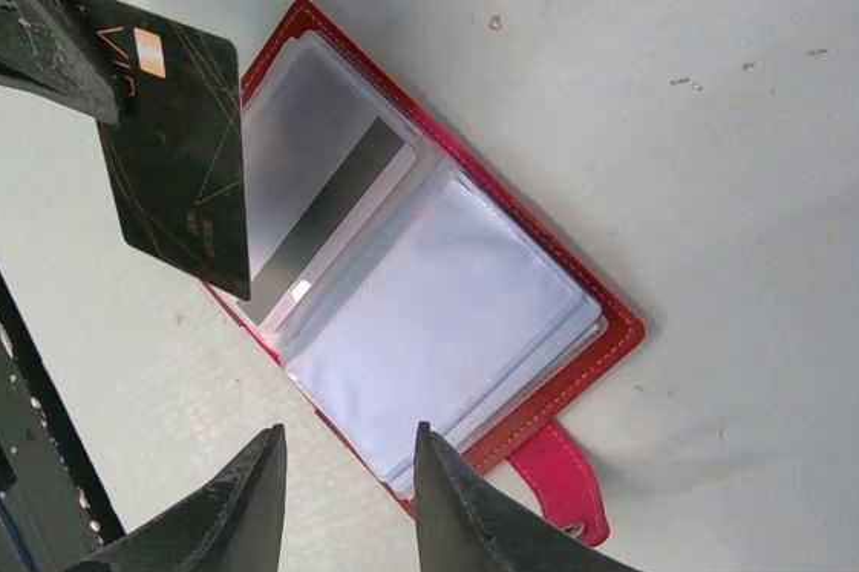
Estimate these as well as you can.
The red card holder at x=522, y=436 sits 86 millimetres from the gripper's fingertips.
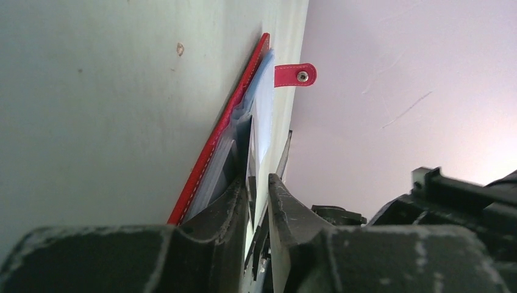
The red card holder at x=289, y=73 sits 100 millimetres from the gripper's fingertips.
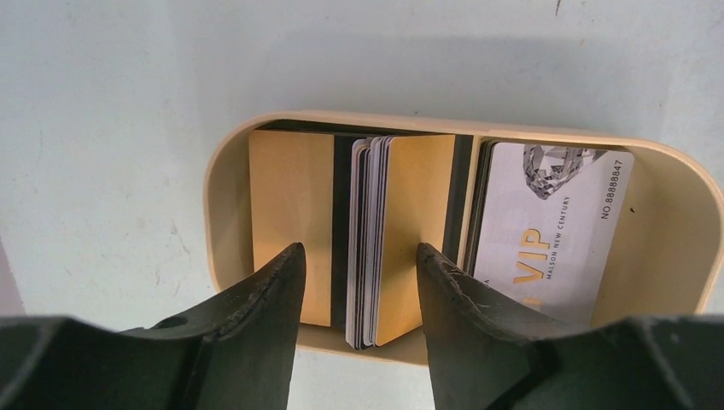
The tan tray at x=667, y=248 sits 120 millimetres from the gripper's fingertips.
